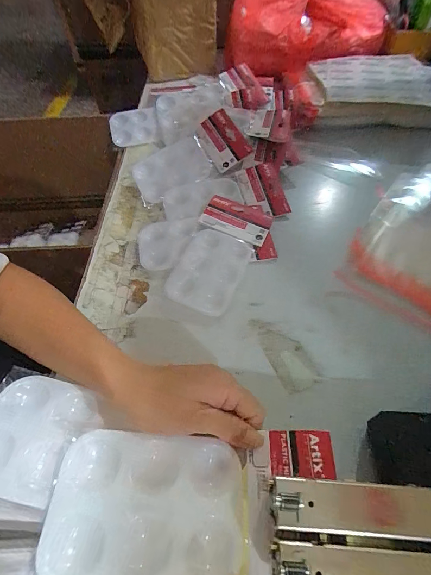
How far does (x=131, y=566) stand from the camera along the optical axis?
0.18 m

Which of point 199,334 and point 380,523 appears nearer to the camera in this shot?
point 380,523

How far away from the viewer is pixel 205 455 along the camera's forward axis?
0.22 metres

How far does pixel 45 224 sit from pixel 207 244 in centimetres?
73.0

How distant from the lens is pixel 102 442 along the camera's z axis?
0.701 ft

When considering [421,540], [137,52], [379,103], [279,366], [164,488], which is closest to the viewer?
[421,540]

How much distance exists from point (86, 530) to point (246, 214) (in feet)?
1.29

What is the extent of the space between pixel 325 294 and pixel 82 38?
1074 millimetres

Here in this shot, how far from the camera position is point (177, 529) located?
0.20 meters

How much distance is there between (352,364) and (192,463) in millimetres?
210

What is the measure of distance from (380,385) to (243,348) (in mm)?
148

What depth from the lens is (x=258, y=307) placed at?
1.265 feet

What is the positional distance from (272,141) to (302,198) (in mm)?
107

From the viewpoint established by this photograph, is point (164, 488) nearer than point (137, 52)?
Yes

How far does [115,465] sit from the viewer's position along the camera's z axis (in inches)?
8.20

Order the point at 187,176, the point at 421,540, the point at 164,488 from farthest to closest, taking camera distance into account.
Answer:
the point at 187,176 → the point at 164,488 → the point at 421,540

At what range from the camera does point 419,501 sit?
17.7 cm

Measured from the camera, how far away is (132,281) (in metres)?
0.41

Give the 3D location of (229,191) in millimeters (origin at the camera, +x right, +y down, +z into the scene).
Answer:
(22, -152, 476)

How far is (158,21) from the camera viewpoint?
688 mm

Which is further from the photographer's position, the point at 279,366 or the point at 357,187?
the point at 357,187

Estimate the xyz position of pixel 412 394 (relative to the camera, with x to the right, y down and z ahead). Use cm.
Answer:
(20.0, 10.9, 30.8)

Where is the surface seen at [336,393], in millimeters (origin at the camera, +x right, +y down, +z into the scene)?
(127, 111, 317)
